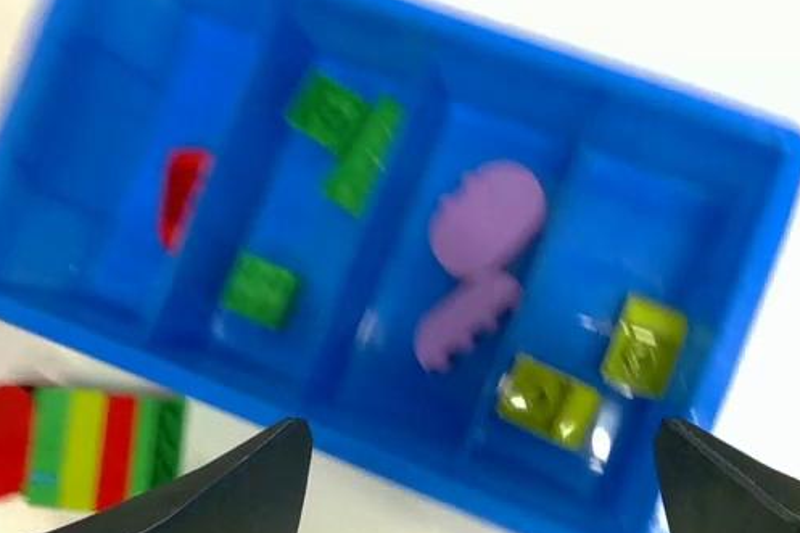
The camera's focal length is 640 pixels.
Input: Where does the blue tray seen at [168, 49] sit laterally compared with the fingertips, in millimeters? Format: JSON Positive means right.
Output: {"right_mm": -179}
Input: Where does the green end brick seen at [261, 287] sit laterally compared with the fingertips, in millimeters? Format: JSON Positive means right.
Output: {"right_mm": -119}
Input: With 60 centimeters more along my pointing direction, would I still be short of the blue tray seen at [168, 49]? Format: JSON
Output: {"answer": false}
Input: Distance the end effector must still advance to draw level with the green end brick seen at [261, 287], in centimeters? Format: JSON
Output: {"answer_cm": 16.3}
